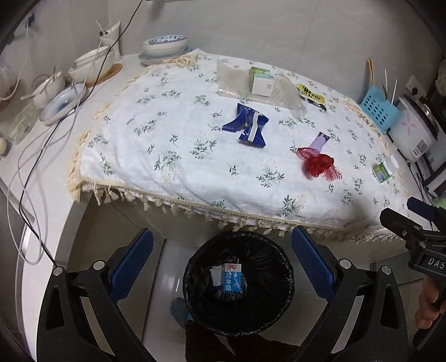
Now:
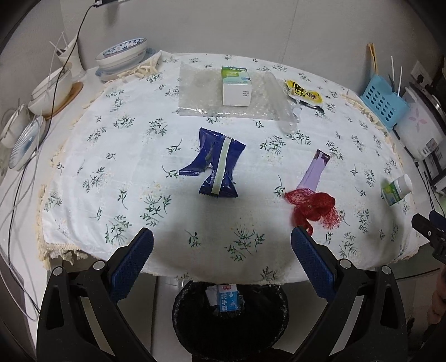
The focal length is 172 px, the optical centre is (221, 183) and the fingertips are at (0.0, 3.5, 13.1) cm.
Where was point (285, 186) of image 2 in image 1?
[297, 148]
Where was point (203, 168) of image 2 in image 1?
[239, 128]
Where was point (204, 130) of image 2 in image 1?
[240, 105]
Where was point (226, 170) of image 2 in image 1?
[257, 129]
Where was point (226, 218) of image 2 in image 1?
[256, 160]
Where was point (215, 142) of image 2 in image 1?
[248, 113]
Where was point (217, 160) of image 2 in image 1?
[251, 123]
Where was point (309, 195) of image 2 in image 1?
[315, 154]
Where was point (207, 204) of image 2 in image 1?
[243, 149]
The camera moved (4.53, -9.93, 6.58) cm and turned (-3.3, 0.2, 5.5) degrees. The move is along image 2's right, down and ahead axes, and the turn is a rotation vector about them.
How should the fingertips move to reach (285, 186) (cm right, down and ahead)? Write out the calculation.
In image 1: (297, 148)
Lens distortion: too large to triangulate
Depth ≈ 22.2 cm
Right of the camera ≈ 8.7 cm
Down from the camera ≈ 0.5 cm
Offset = (right, down, depth) − fingertips = (8.7, 0.5, 22.2) − (0.0, 3.5, 13.1) = (8.7, -3.0, 9.1) cm
If I closed now, would that point be between the fingertips? no
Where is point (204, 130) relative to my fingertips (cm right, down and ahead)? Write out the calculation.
In image 1: (240, 105)
Lens distortion: too large to triangulate
Depth ≈ 23.2 cm
Right of the camera ≈ -2.3 cm
Down from the camera ≈ -7.4 cm
Offset = (right, down, depth) − fingertips = (-2.3, -7.4, 23.2) − (0.0, 3.5, 13.1) = (-2.3, -10.9, 10.1) cm
If I closed now, would that point be between the fingertips? no
